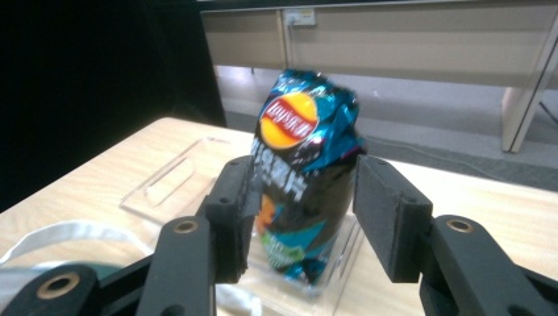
(1) What's the z-distance of pixel (x=353, y=108) from the camera? A rough figure will do. Tell me briefly.
Solution: Measured from the camera, pixel (x=353, y=108) is 21 centimetres away.
(2) What's the z-distance of pixel (x=161, y=269) from the camera? A rough figure will do. Tell me briefly.
Solution: Measured from the camera, pixel (x=161, y=269) is 5 centimetres away.
(3) What's the z-distance of pixel (x=537, y=256) from the camera? A rough figure will do. Tell me briefly.
Solution: Measured from the camera, pixel (x=537, y=256) is 30 centimetres away.
(4) What's the z-distance of pixel (x=30, y=87) from the camera? A rough figure will do. Tell me briefly.
Solution: Measured from the camera, pixel (x=30, y=87) is 106 centimetres away.
(5) What's the z-distance of pixel (x=248, y=15) from the camera? A rough figure will do. Tell me briefly.
Solution: Measured from the camera, pixel (x=248, y=15) is 166 centimetres away.
(6) What's the z-distance of pixel (x=506, y=73) from the camera? A rough figure will do. Tell me briefly.
Solution: Measured from the camera, pixel (x=506, y=73) is 123 centimetres away.
(7) How far away from the viewer does pixel (x=370, y=163) sit? A rough figure will do. Tell me briefly.
Solution: Relative to the camera, pixel (x=370, y=163) sits at a depth of 9 centimetres.
